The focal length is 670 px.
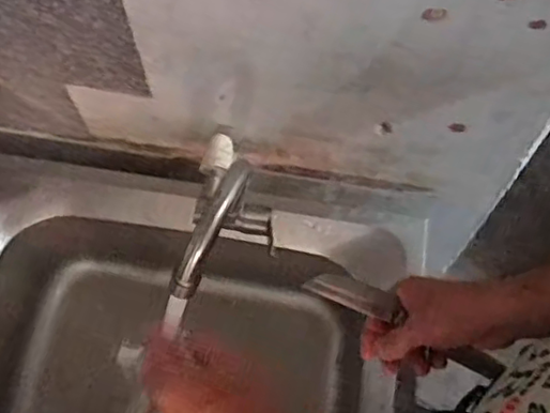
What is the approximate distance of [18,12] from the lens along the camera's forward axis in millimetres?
580

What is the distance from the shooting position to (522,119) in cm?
60.1

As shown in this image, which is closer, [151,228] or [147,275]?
[151,228]

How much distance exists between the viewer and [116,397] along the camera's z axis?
875mm

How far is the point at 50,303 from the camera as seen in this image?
866mm

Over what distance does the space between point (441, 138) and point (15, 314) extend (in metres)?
0.56

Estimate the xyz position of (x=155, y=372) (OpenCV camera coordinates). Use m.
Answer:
(-0.095, 0.133, 0.541)

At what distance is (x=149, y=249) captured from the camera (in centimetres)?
83.8

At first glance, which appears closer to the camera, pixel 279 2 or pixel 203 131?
pixel 279 2

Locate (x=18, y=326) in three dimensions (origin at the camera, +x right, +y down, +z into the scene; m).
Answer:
(-0.322, 0.151, 0.850)

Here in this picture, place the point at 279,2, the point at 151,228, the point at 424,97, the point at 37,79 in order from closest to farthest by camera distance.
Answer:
the point at 279,2 < the point at 424,97 < the point at 37,79 < the point at 151,228

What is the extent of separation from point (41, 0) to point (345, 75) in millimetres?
265

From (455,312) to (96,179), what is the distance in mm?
429

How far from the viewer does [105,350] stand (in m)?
0.88

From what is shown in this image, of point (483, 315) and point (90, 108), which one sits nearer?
point (483, 315)

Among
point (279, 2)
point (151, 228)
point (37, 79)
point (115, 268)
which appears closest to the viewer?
point (279, 2)

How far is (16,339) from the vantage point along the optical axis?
33.37 inches

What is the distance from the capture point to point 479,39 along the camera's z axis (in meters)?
0.51

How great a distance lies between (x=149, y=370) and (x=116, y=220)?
0.904 ft

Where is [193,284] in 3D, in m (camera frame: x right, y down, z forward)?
(-0.061, 0.058, 0.502)

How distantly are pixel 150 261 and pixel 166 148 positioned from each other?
0.548ft

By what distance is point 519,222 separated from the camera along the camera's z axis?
6.176 feet

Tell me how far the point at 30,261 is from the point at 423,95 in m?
0.54
